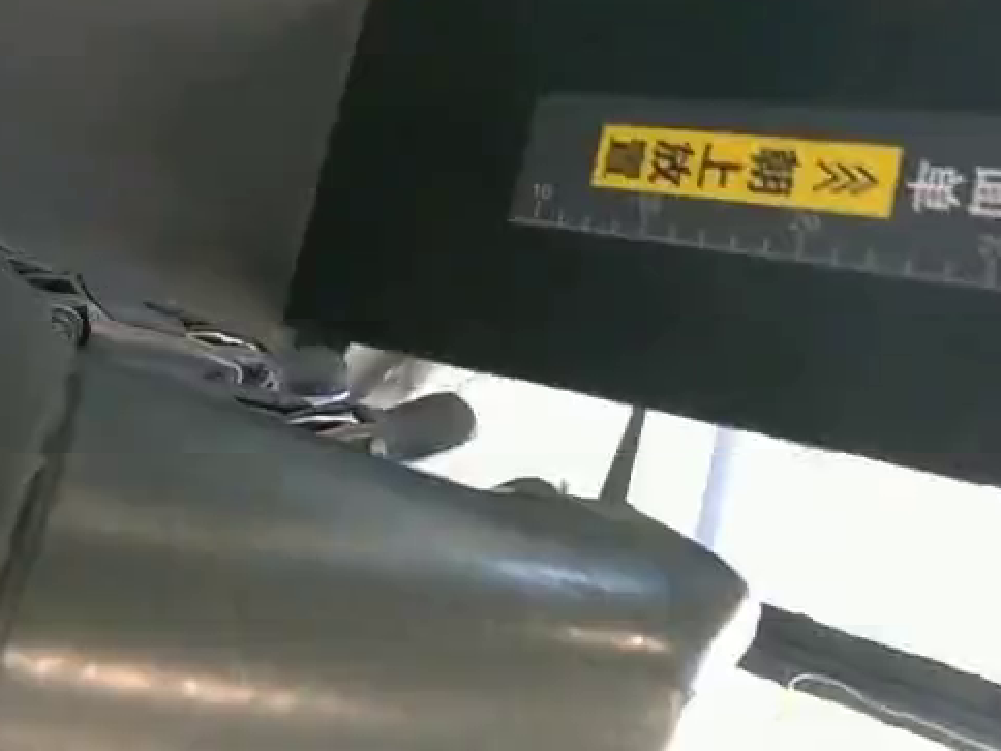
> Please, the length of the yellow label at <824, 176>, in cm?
9
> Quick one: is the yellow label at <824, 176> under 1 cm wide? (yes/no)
No.
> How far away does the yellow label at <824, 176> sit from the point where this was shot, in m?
0.26
